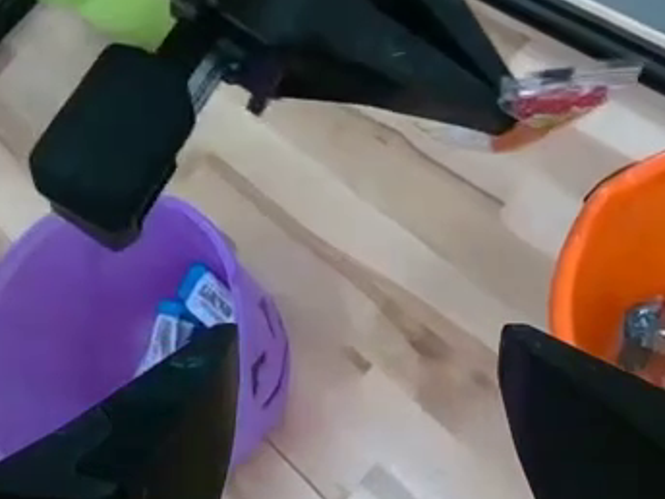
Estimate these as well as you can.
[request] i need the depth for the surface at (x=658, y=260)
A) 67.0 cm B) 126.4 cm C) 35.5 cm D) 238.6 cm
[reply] C) 35.5 cm
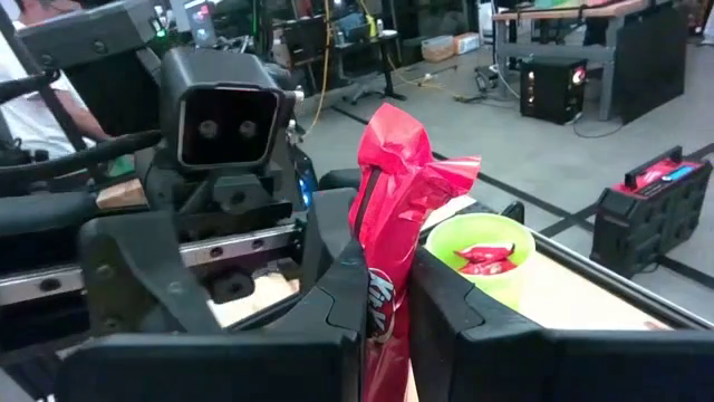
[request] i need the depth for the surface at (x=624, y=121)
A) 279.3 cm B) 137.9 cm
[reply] A) 279.3 cm
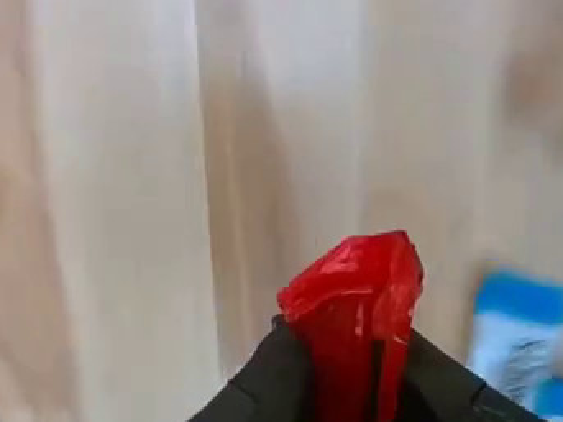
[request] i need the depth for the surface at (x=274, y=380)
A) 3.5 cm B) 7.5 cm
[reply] B) 7.5 cm
